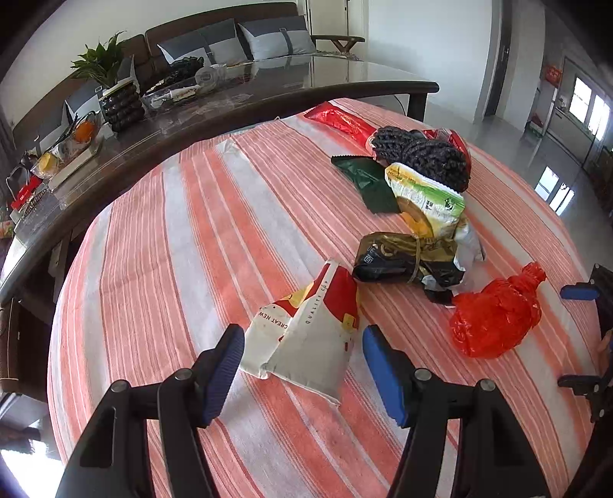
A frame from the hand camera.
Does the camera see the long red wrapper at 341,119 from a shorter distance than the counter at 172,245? no
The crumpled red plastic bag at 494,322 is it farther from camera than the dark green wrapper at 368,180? no
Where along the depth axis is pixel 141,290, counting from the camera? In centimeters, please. 15.8 centimeters or so.
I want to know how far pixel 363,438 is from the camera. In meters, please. Around 0.100 meters.
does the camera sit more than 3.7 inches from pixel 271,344 yes
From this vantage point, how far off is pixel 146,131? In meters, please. That's 0.331 meters.
